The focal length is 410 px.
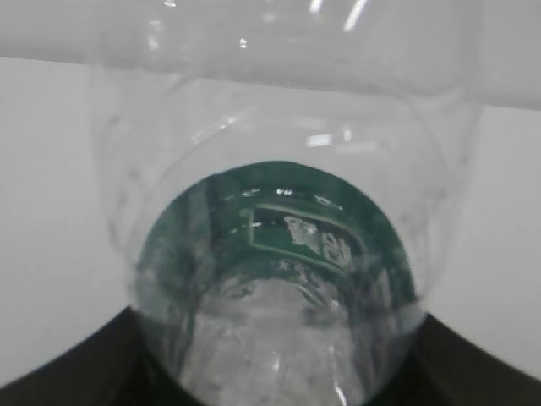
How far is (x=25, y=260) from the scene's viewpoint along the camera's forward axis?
8.48 inches

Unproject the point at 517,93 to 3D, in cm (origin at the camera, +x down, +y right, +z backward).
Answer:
(-8.0, 20.8, -35.5)

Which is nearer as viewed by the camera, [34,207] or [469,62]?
[34,207]

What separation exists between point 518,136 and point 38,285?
1.073 feet

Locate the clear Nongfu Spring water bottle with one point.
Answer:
(278, 253)

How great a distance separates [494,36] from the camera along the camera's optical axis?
1.084 ft

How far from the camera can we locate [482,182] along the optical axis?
0.883ft

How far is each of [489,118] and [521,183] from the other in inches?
3.27

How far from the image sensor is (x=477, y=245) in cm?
22.7

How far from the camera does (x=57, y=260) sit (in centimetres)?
21.5

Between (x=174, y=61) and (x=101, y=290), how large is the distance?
0.753 ft

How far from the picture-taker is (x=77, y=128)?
0.314 m

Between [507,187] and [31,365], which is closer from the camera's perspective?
[31,365]

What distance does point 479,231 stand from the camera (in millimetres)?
235

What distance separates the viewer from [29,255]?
0.218 m

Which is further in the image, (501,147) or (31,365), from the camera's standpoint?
(501,147)

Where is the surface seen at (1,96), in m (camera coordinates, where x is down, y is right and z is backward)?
(-0.077, -0.227, -0.350)

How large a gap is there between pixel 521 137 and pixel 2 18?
466 mm
